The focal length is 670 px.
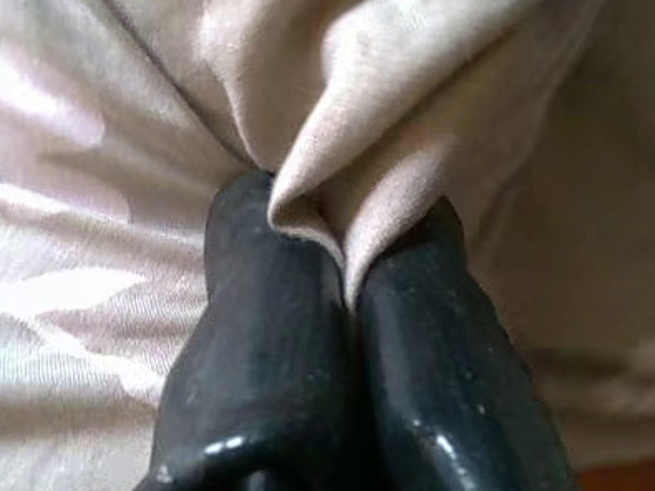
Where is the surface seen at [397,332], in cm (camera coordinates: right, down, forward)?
(0.6, 0.8, 6.1)

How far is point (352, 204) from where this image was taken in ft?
0.22

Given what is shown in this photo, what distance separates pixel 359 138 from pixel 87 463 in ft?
0.23

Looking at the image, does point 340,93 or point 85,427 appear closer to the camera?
point 340,93

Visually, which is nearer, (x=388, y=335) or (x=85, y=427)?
(x=388, y=335)

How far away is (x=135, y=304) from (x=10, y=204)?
0.03 m

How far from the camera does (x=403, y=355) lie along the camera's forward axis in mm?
59

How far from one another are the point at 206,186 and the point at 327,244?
0.03m

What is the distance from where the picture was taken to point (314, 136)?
0.07m

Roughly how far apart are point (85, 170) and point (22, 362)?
0.03 metres

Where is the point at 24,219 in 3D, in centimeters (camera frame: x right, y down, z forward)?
(-4.7, -0.4, 10.2)

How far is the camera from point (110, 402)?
0.10 metres

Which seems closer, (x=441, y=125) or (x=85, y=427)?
(x=441, y=125)

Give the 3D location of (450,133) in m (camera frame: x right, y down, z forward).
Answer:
(0.012, -0.011, 0.066)

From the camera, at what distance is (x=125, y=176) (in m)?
0.10

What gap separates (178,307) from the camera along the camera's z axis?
3.90 inches

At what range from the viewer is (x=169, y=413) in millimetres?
61

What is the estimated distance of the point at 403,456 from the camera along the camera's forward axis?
0.187 ft

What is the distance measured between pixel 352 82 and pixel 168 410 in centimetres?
3.6

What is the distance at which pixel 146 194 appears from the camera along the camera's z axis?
0.10m
